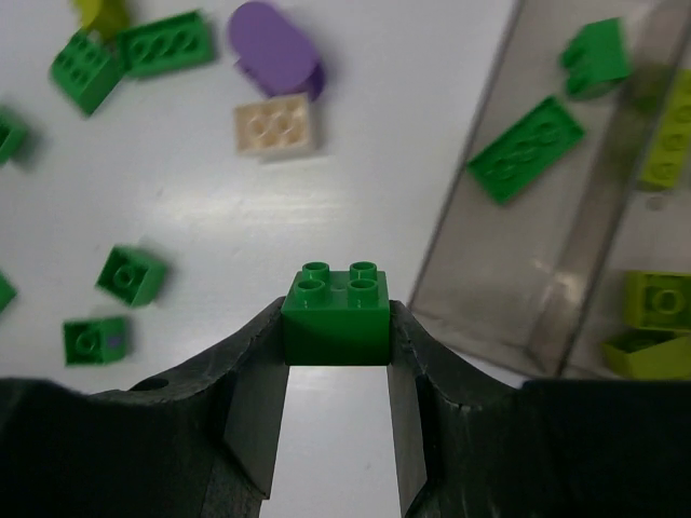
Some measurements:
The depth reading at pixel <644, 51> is 24.0 cm.
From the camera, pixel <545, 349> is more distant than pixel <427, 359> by 15.5 cm.
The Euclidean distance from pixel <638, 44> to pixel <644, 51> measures 1.0 cm.
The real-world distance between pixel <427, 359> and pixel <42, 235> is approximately 33.3 cm.
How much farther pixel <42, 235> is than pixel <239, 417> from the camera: 23.0 cm.
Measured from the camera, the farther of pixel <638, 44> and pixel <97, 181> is pixel <97, 181>.
